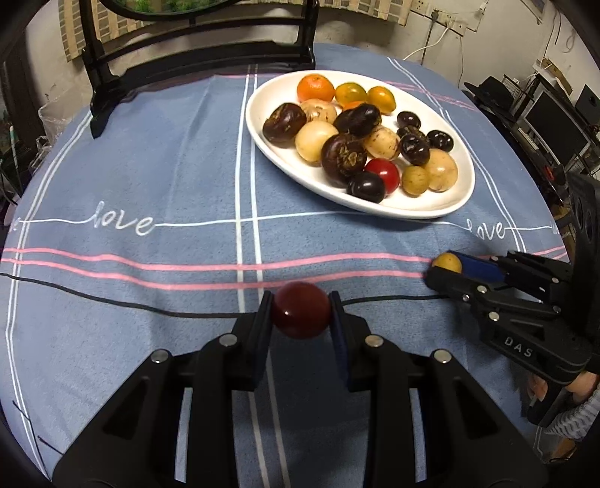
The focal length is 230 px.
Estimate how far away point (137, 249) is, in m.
0.148
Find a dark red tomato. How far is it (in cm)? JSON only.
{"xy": [380, 166], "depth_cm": 17.2}
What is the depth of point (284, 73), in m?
0.315
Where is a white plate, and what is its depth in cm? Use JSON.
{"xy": [278, 90], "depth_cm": 23.3}
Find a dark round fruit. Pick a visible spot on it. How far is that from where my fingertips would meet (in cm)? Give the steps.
Where the fingertips would meet: at (299, 298), depth ≈ 13.1 cm
Dark round fruit: at (300, 309), depth ≈ 10.1 cm
Ahead = object depth − fingertip depth = 10.1 − 13.1 = -3.0 cm
Right of the fingertips ≈ 0.1 cm
Down from the fingertips ≈ -0.3 cm
Straight-line distance = √(ahead² + right² + down²) = √((-3.0)² + 0.1² + (-0.3)²) = 3.0 cm
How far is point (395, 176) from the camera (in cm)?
17.3
